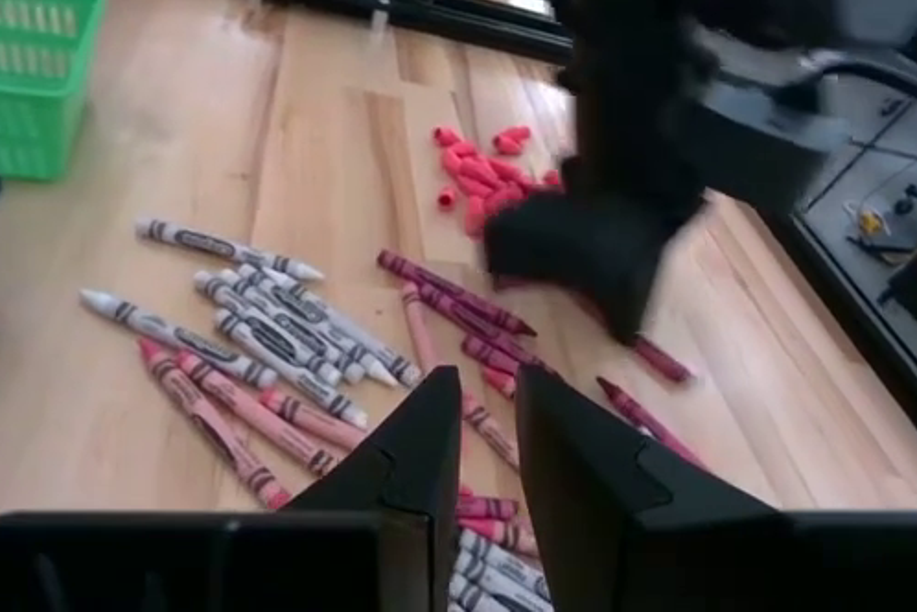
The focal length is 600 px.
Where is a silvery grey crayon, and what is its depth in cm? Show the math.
Location: (142, 323)
Edge pixels: (82, 293), (274, 383)
Apparent size = √((274 − 82)² + (383 − 293)²) = 212 px
Real size ≈ 8.9 cm
Distance = focal length × real size / apparent size = 600 × 8.9 / 212 = 25.2 cm
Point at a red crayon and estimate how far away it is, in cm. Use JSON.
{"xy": [393, 262], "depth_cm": 31.4}
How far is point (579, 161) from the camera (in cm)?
27.6
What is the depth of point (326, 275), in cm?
30.1
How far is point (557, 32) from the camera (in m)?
0.620
